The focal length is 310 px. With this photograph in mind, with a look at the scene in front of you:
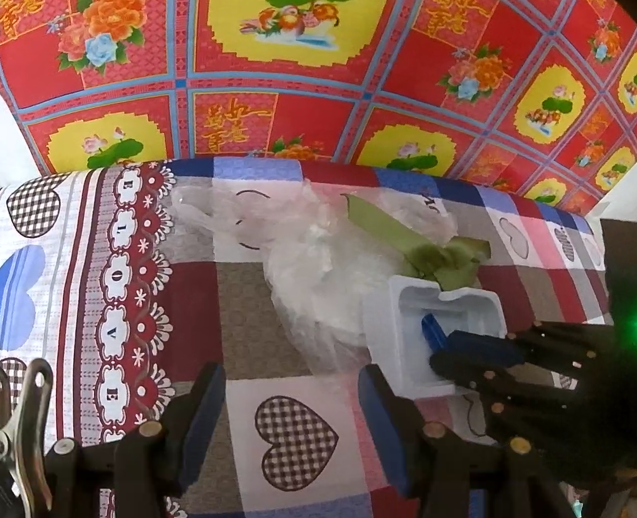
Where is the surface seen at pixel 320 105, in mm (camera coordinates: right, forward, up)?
(4, 225, 123)

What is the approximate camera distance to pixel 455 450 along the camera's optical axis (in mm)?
60

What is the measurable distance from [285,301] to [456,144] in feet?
0.789

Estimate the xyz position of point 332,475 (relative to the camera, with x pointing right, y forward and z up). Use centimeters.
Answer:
(1.0, 14.0, -11.9)

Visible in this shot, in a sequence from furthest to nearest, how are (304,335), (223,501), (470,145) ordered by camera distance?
1. (470,145)
2. (304,335)
3. (223,501)

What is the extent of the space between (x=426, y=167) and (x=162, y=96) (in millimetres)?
259

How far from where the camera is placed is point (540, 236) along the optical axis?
0.330 metres

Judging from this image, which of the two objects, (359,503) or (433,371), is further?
(433,371)

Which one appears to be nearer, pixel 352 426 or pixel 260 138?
pixel 352 426

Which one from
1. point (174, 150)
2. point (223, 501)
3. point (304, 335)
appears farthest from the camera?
point (174, 150)

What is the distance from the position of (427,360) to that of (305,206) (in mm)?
141

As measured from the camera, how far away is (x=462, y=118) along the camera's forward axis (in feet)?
0.826

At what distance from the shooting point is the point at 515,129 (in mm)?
267

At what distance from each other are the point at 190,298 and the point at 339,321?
0.093 meters

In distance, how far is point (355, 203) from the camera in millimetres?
215

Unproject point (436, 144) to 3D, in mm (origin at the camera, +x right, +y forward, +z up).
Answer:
(120, 281, 117)

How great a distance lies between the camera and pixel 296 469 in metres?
0.138

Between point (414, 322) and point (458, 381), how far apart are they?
0.153 feet

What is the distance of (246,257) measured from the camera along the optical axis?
0.654 ft

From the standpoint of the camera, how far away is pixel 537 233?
332mm

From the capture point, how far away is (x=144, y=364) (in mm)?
145

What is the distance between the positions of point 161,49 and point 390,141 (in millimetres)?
208

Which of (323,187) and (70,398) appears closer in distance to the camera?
(70,398)
